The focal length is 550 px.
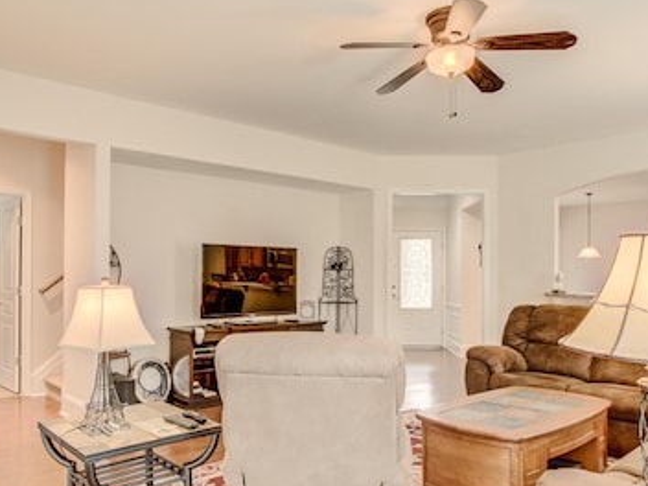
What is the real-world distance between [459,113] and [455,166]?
166cm

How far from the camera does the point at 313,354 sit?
1.90 m

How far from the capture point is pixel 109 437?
227 centimetres

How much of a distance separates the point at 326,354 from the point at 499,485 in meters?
1.34

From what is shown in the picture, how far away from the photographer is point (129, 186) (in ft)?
17.1

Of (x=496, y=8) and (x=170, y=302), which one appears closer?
(x=496, y=8)

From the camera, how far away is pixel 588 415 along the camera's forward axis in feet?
9.84

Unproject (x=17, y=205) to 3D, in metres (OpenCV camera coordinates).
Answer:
(-3.13, -0.38, 5.51)

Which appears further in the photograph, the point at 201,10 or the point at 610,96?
the point at 610,96

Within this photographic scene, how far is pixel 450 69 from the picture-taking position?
9.59ft

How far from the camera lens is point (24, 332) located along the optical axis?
5.35 metres

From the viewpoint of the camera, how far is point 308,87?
409 centimetres

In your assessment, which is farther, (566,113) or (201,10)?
(566,113)

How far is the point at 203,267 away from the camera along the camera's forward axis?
214 inches

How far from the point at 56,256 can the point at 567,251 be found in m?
8.42

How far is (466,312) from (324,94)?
5223mm

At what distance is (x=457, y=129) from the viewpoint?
5.22m

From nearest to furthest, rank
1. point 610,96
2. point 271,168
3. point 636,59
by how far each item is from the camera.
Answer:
1. point 636,59
2. point 610,96
3. point 271,168

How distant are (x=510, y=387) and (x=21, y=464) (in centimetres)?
335

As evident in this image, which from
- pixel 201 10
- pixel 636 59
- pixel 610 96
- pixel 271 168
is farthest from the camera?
pixel 271 168

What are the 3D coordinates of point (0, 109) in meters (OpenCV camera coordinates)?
(-2.24, -0.91, 3.77)

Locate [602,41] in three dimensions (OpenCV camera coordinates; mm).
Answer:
(1620, -1165, 3320)

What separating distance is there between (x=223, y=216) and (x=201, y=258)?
0.63 m
